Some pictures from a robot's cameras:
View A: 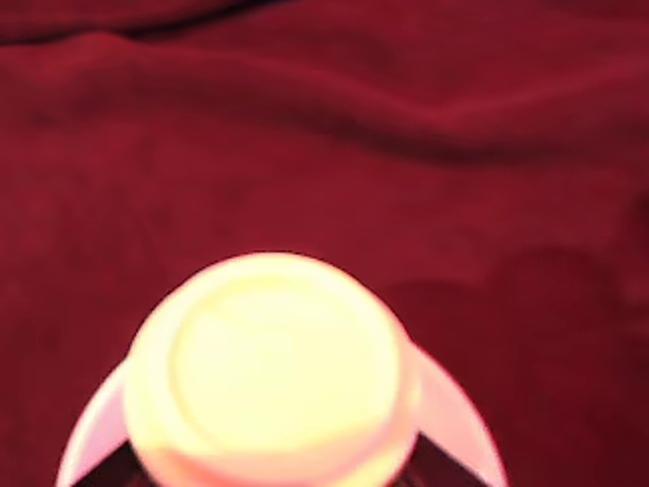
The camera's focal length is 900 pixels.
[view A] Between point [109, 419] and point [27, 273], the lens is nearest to point [109, 419].
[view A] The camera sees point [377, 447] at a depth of ten centimetres.
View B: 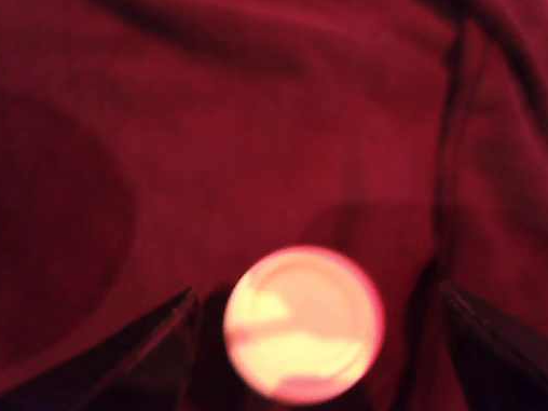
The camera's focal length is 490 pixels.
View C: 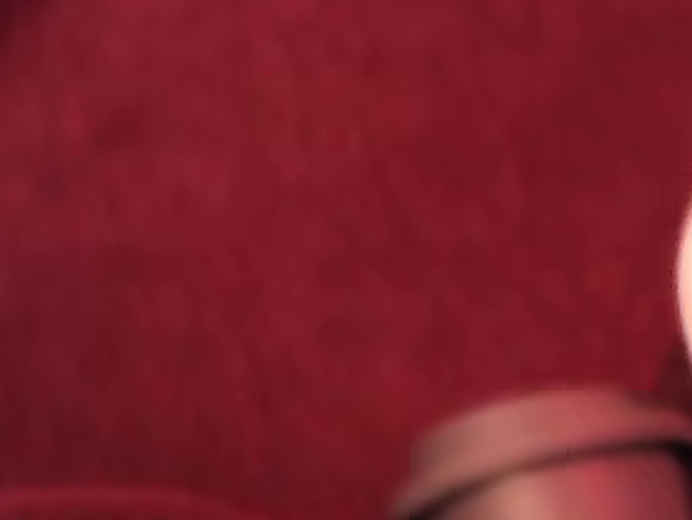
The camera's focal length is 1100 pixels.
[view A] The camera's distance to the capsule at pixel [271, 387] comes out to eleven centimetres.
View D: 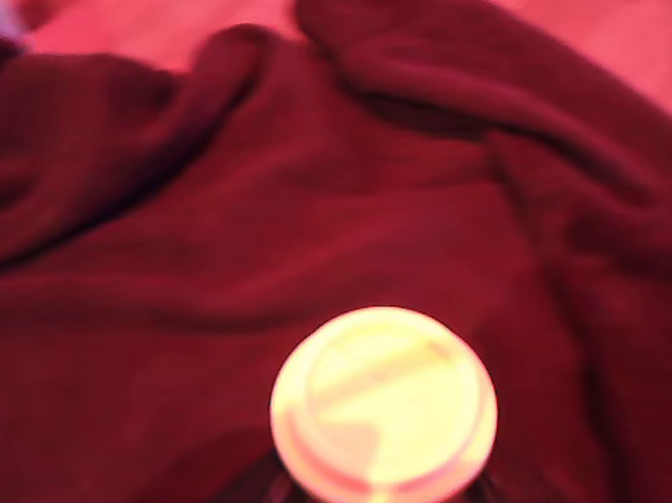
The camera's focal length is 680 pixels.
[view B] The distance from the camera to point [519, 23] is twenty-two centimetres.
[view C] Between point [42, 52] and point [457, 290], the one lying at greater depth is point [42, 52].
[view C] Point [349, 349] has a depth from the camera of sixteen centimetres.
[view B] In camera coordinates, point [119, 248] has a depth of fifteen centimetres.
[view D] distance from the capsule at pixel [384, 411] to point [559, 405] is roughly eighteen centimetres
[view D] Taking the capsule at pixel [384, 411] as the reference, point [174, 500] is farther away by fifteen centimetres.
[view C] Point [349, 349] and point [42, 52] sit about eight centimetres from each other.
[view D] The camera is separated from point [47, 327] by thirty centimetres.
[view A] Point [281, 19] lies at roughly thirty-three centimetres from the camera.
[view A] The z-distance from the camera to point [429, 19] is thirty-three centimetres.
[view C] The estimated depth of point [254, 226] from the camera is seventeen centimetres.
